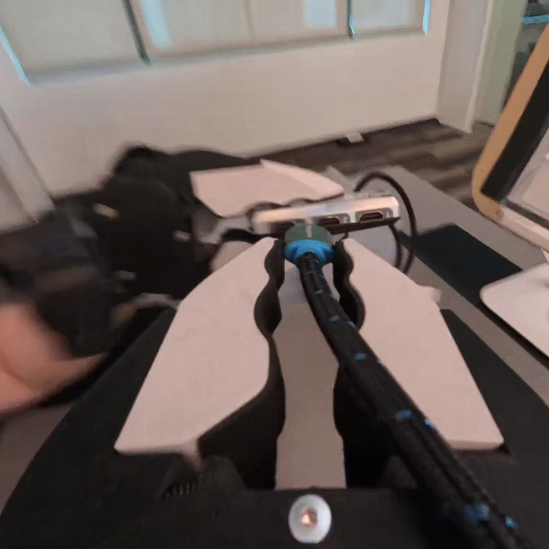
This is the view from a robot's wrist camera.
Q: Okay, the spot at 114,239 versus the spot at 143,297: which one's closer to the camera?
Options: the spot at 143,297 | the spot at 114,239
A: the spot at 114,239
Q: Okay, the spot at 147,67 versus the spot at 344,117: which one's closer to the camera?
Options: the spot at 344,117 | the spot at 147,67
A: the spot at 147,67
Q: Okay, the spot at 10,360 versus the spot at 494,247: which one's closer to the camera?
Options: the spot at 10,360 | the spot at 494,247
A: the spot at 10,360
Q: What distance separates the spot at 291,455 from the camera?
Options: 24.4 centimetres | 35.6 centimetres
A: 35.6 centimetres
